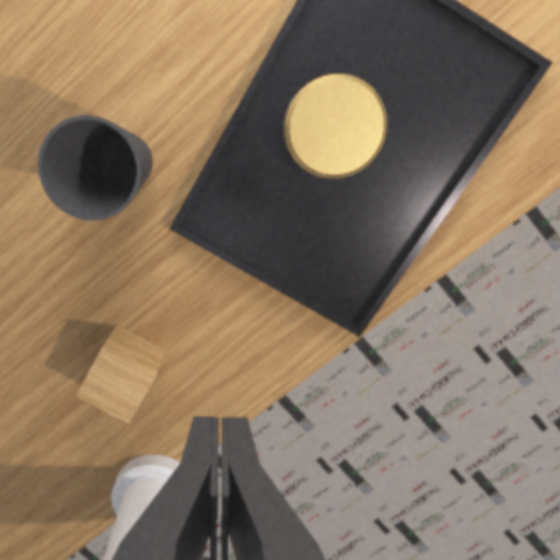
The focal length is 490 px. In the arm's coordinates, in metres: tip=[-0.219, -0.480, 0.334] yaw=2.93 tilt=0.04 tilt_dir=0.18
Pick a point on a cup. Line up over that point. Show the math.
Cup: at (92, 166)
Spot straight below the gripper: (235, 225)
Offset right in the image ≈ -0.129 m
Offset up in the image ≈ 0.055 m
Image right, in the arm's axes = (cos(yaw), sin(yaw)) = (cos(2.93), sin(2.93)) = (-0.978, 0.210)
Image up, in the arm's axes = (-sin(yaw), cos(yaw)) = (-0.210, -0.978)
Move = offset right × image right + offset up × image up = -0.129 × (-0.978, 0.210) + 0.055 × (-0.210, -0.978) = (0.115, -0.081) m
Target = tip + move = (-0.219, -0.480) + (0.115, -0.081) = (-0.104, -0.561) m
Length of the move = √(0.115² + (-0.081)²) = 0.141 m
Already lined up (within 0.02 m)? 0.141 ≥ 0.02, so no
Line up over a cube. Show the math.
Cube: at (122, 374)
Spot straight below the gripper: (235, 225)
Offset right in the image ≈ -0.102 m
Offset up in the image ≈ -0.131 m
Image right, in the arm's axes = (cos(yaw), sin(yaw)) = (cos(2.93), sin(2.93)) = (-0.978, 0.210)
Image up, in the arm's axes = (-sin(yaw), cos(yaw)) = (-0.210, -0.978)
Move = offset right × image right + offset up × image up = -0.102 × (-0.978, 0.210) + (-0.131) × (-0.210, -0.978) = (0.127, 0.107) m
Target = tip + move = (-0.219, -0.480) + (0.127, 0.107) = (-0.092, -0.373) m
Length of the move = √(0.127² + 0.107²) = 0.166 m
Already lined up (within 0.02 m)? 0.166 ≥ 0.02, so no
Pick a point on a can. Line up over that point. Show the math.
Can: at (335, 126)
Spot straight below the gripper: (235, 225)
Offset right in the image ≈ 0.082 m
Offset up in the image ≈ 0.091 m
Image right, in the arm's axes = (cos(yaw), sin(yaw)) = (cos(2.93), sin(2.93)) = (-0.978, 0.210)
Image up, in the arm's axes = (-sin(yaw), cos(yaw)) = (-0.210, -0.978)
Move = offset right × image right + offset up × image up = 0.082 × (-0.978, 0.210) + 0.091 × (-0.210, -0.978) = (-0.099, -0.072) m
Target = tip + move = (-0.219, -0.480) + (-0.099, -0.072) = (-0.318, -0.552) m
Length of the move = √((-0.099)² + (-0.072)²) = 0.122 m
Already lined up (within 0.02 m)? 0.122 ≥ 0.02, so no
